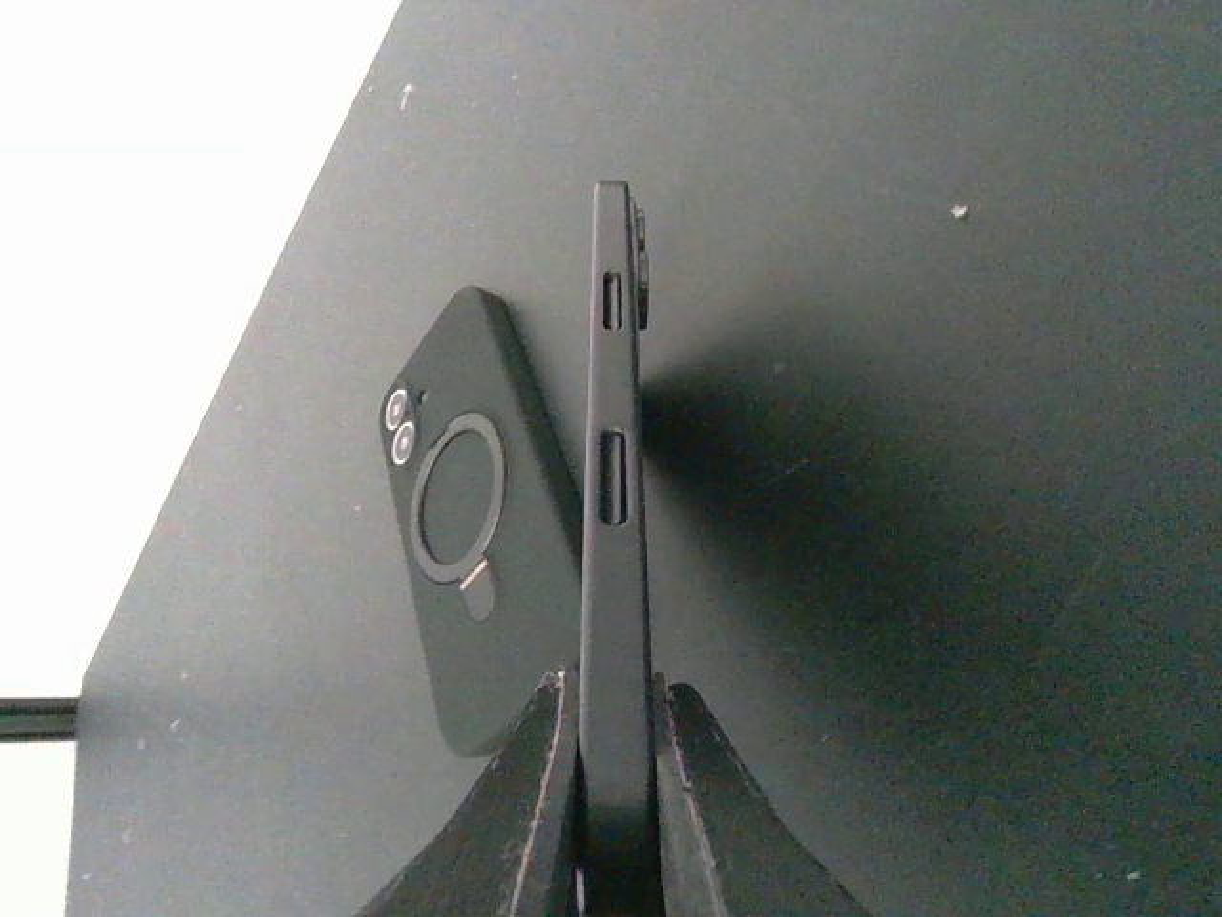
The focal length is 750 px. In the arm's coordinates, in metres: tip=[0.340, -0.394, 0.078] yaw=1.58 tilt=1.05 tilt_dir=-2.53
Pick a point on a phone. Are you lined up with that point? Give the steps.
Phone: pixel (611, 535)
Spot straight below the gripper: (869, 728)
Gap right in the picture ≈ 0.008 m, ignoring height (the point only appears left of the landing spot because of the viewpoint)
Gap up in the picture ≈ 0.021 m
Picture right, in the arm's axes = (cos(yaw), sin(yaw)) = (cos(1.58), sin(1.58)) = (-0.009, 1.000)
Picture up, in the arm's axes = (-sin(yaw), cos(yaw)) = (-1.000, -0.009)
Move = gap right * picture right + gap up * picture up = 0.008 * (-0.009, 1.000) + 0.021 * (-1.000, -0.009) = (-0.021, 0.008) m
New position = tip + move = (0.340, -0.394) + (-0.021, 0.008) = (0.319, -0.386) m
Distance to move = sqrt((-0.021)^2 + 0.008^2) = 0.022 m
Lined up (within 0.02 m)? 0.022 >= 0.02, so no
